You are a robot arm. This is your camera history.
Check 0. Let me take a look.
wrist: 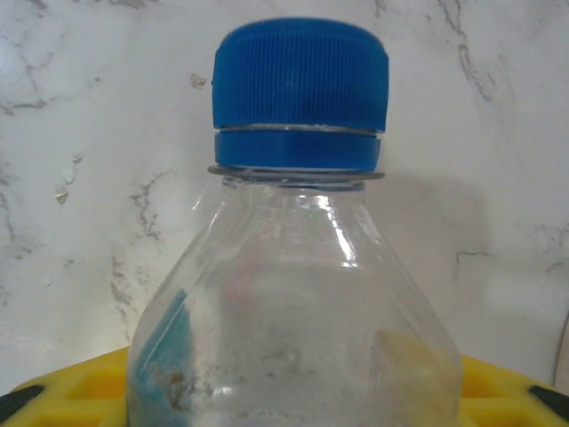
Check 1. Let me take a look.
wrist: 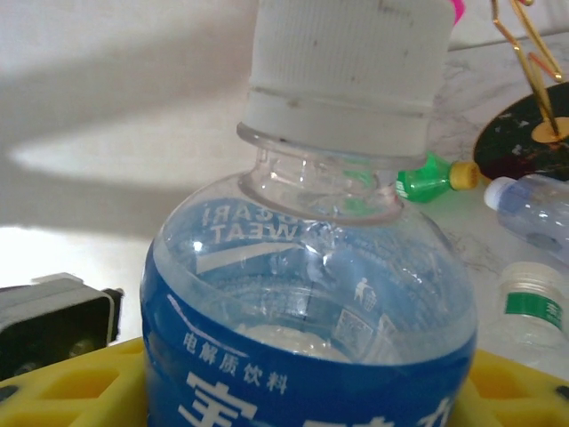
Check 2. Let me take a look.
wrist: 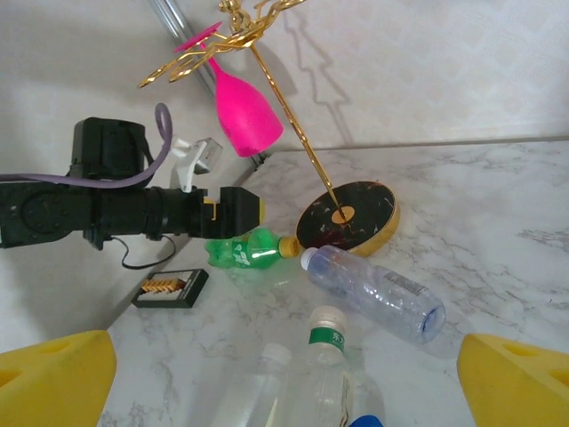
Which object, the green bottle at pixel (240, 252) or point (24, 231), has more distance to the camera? The green bottle at pixel (240, 252) lies farther out.
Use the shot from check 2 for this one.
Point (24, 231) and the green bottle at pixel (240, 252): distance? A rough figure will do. Looks like 27 cm.
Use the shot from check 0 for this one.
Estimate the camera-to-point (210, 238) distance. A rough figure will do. I'd say 10 cm.
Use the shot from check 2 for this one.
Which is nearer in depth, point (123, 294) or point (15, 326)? Point (15, 326).
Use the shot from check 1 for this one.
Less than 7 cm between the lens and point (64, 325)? No
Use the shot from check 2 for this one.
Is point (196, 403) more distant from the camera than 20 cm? Yes
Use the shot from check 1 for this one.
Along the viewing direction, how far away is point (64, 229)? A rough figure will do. 56 cm or so.
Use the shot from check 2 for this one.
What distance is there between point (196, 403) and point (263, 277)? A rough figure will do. About 19 cm apart.
